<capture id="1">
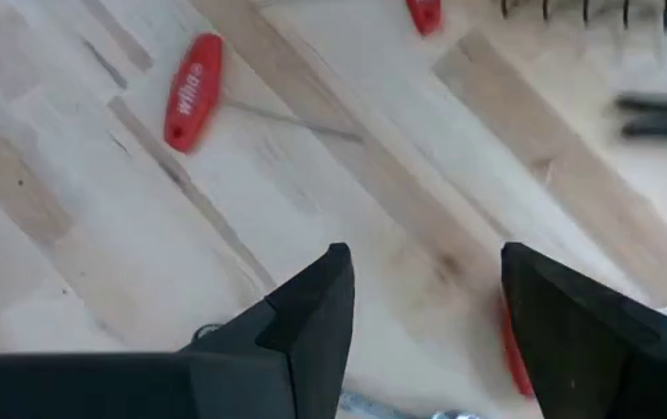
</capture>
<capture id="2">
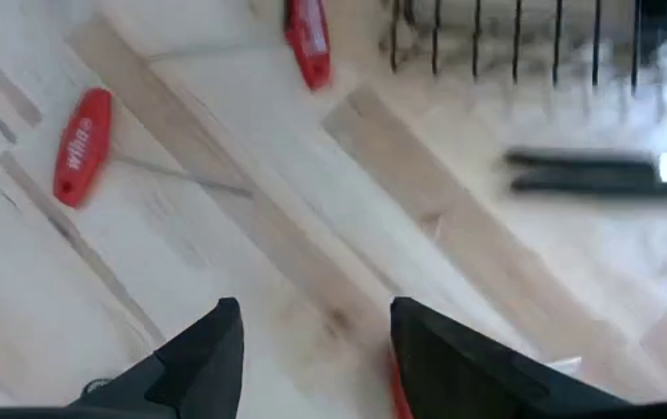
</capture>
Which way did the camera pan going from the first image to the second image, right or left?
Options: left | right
right
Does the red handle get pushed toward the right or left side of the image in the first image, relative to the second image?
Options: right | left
right
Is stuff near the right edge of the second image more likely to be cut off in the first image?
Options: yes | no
yes
